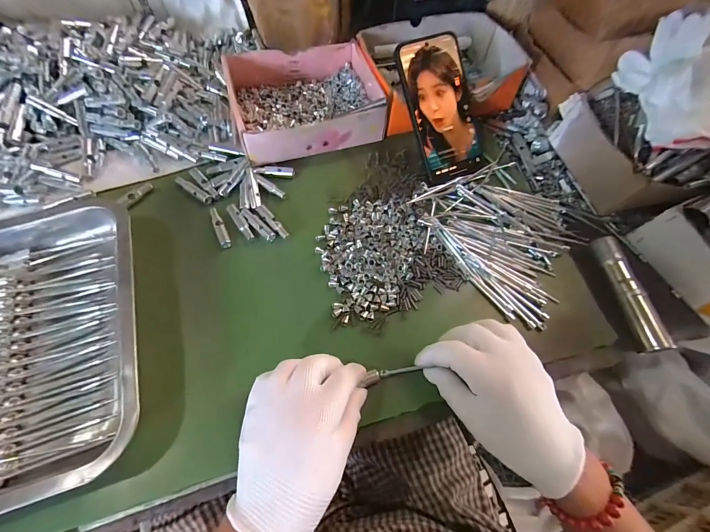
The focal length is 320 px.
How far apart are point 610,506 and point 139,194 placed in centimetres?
51.7

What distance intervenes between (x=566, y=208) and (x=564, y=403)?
0.395 metres

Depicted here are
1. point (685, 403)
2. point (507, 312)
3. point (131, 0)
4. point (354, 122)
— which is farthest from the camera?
point (685, 403)

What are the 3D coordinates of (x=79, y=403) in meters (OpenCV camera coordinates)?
(-0.243, 0.121, 0.279)

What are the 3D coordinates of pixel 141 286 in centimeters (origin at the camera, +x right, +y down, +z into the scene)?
(-22.4, 2.2, 33.3)

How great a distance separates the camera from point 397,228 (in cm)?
35.8

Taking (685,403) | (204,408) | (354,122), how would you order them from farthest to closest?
(685,403)
(354,122)
(204,408)

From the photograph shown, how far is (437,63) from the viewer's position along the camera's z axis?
0.362 metres

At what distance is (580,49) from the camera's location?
37.2 cm

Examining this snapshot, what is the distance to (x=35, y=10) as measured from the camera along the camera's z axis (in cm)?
41.7

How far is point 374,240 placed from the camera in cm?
35.0

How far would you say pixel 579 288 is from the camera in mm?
335

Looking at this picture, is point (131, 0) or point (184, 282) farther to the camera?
point (131, 0)

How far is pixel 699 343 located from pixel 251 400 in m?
0.690

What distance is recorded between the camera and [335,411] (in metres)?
0.237

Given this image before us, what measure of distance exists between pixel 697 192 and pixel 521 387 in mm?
272

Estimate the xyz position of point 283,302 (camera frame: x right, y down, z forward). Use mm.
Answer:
(-74, 38, 326)

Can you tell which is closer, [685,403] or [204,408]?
[204,408]

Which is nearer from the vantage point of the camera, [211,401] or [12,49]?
[211,401]

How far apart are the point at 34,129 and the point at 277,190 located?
30.3 centimetres

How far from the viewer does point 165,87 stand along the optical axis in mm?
401

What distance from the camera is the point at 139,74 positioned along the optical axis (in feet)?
1.330

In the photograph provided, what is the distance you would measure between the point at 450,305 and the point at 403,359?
0.248 feet
